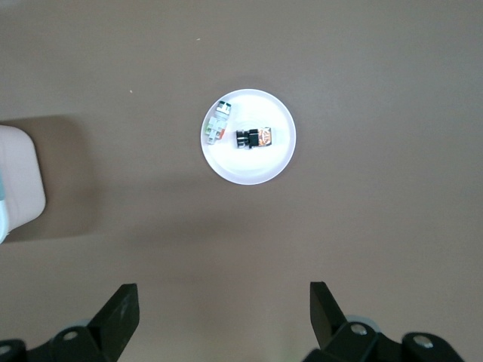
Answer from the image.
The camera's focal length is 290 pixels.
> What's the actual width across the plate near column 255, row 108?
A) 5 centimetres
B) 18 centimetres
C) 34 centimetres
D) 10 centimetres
B) 18 centimetres
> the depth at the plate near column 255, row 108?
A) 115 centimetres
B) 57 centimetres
B) 57 centimetres
